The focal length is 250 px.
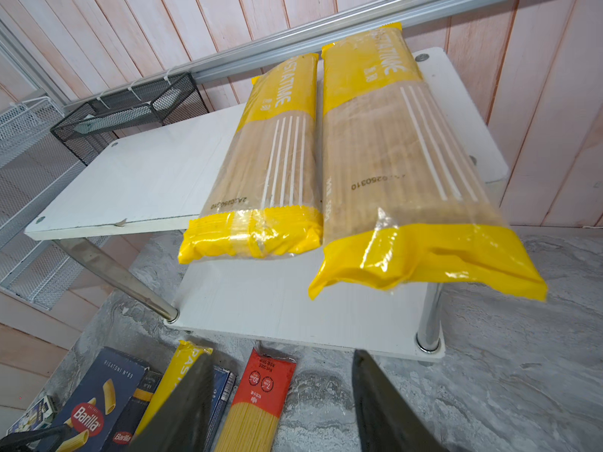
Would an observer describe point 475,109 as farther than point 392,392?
Yes

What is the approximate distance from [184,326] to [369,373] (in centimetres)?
49.3

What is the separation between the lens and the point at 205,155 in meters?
0.27

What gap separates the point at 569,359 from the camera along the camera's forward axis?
0.37 meters

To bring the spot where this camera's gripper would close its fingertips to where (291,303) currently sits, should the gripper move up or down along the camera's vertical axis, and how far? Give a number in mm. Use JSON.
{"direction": "down", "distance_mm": 80}

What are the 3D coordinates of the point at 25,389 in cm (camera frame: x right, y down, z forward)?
(-69.4, 38.8, 58.0)

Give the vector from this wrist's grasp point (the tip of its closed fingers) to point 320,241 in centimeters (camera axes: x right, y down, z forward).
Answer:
(1.9, -4.1, 4.5)

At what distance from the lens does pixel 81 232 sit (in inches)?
10.30

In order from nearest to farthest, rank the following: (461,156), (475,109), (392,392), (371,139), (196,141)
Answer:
(392,392)
(461,156)
(371,139)
(475,109)
(196,141)

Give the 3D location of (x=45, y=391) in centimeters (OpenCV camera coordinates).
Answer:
(-60.2, 36.6, 54.7)

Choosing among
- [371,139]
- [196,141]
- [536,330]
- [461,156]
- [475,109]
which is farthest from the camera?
[536,330]

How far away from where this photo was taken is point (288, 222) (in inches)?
5.53

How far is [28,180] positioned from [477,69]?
3.077 feet

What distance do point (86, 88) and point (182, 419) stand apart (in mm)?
799

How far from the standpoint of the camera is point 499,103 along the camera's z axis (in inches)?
15.41

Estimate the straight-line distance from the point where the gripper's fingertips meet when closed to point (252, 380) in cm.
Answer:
38.9

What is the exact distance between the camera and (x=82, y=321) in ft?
2.25

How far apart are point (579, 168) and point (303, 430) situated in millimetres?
566

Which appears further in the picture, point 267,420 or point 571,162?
point 571,162

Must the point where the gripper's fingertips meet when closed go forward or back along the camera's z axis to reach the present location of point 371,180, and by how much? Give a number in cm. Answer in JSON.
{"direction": "forward", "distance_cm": 3.9}

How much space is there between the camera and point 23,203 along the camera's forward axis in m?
0.55

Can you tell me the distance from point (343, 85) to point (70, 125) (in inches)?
21.83

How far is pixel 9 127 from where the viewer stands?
18.35 inches

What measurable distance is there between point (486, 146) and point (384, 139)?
65 mm

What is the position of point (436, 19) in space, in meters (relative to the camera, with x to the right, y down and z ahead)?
(0.173, -0.250, 0.338)

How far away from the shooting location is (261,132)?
20.8 cm

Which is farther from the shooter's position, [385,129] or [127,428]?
[127,428]
